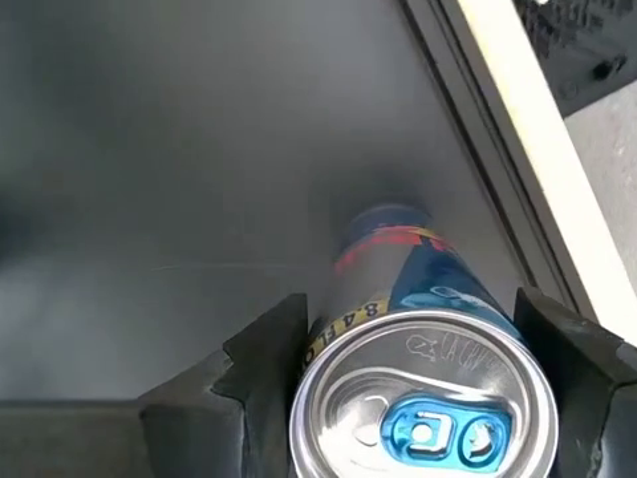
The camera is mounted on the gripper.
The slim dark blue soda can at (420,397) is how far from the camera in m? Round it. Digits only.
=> 0.07
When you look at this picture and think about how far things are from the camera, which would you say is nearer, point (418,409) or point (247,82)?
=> point (418,409)
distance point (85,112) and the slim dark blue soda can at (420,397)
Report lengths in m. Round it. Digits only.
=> 0.23
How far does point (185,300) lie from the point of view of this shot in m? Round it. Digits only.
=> 0.24
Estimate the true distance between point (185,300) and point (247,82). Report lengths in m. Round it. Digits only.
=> 0.12
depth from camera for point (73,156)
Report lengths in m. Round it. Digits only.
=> 0.24
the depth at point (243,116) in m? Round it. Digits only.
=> 0.22
